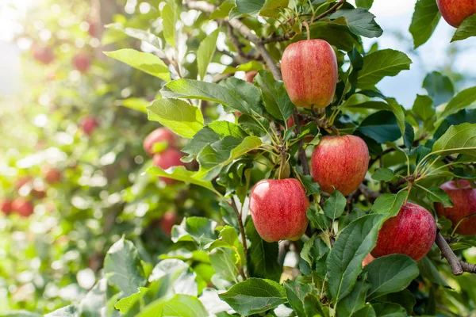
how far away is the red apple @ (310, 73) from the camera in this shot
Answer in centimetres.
Maybe 71.3 cm.

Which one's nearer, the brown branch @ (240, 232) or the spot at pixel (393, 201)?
Should be the spot at pixel (393, 201).

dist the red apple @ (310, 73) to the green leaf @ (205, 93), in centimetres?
Roughly 12.6 cm.

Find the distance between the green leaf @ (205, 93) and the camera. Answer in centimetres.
Estimated at 70.9 cm.

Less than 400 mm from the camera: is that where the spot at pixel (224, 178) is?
No

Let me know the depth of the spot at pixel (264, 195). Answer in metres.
Depth: 0.707 m.

